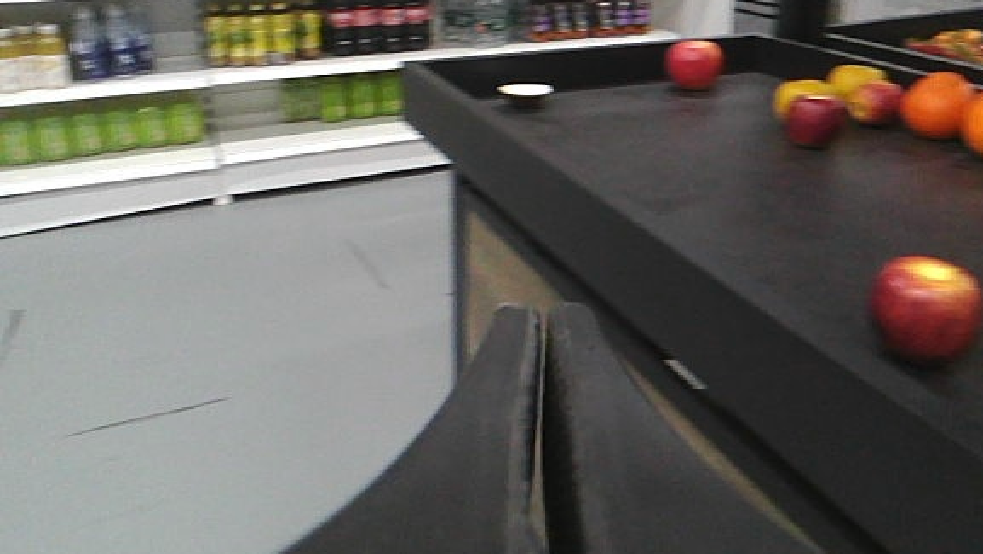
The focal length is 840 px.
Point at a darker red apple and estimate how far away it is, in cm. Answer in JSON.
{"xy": [925, 299], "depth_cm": 62.2}
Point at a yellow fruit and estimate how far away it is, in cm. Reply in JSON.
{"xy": [793, 89], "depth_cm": 124.2}
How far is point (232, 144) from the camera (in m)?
3.007
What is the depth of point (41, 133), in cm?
275.5
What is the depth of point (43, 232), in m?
2.632
